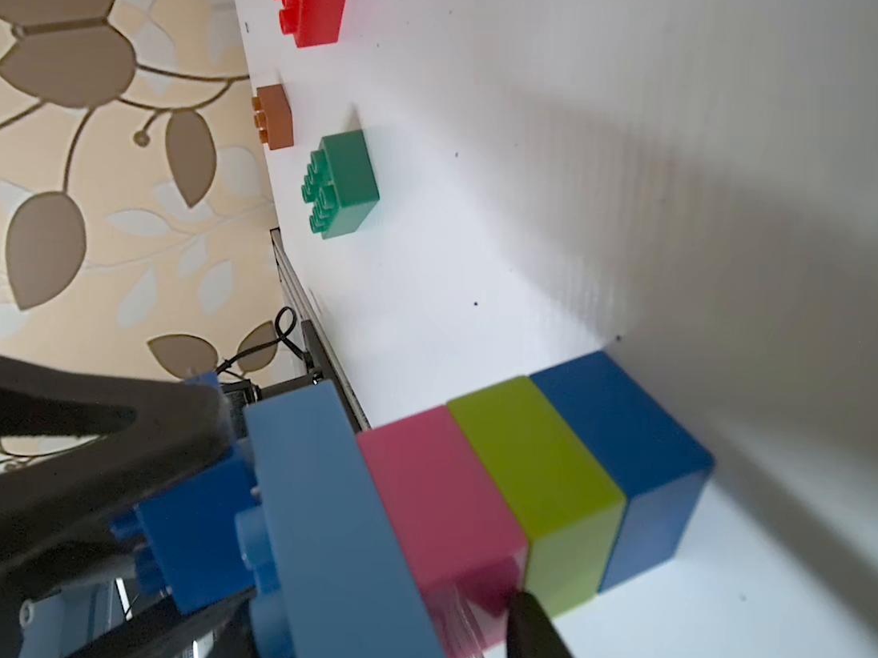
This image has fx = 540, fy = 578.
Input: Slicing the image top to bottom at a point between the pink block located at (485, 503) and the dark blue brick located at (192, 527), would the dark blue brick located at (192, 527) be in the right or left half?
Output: Left
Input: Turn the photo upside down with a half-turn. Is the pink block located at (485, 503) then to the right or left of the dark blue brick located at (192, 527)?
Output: Left
